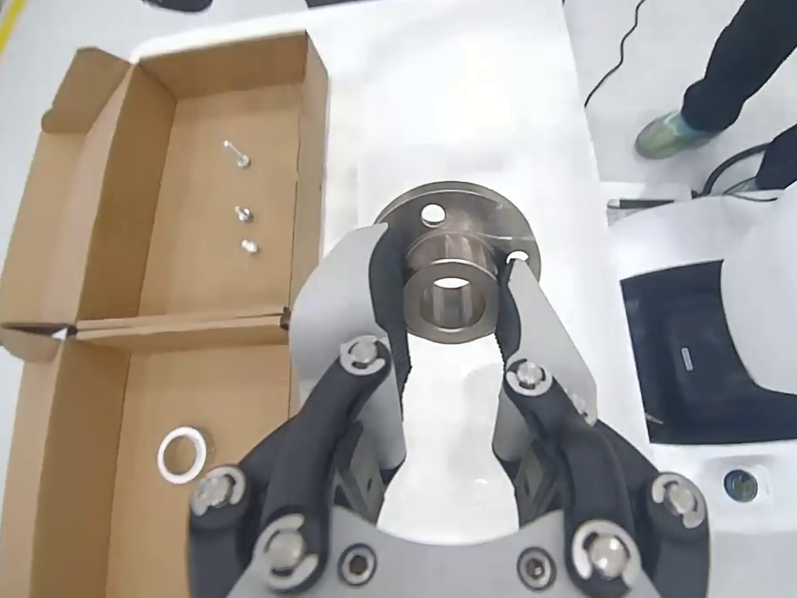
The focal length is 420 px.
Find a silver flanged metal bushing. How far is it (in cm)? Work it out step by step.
Position in the image: (458, 232)
Edge pixels: (440, 182), (487, 334)
Apparent size = sqrt((487 - 440)^2 + (334 - 182)^2) = 159 px
Physical size: about 5.0 cm
Distance = focal length * physical size / apparent size = 420 * 5.0 / 159 = 13.2 cm
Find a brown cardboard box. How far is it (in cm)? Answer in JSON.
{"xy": [140, 319], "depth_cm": 37.1}
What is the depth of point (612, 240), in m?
0.419
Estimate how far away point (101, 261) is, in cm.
41.4
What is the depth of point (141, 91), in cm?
48.0
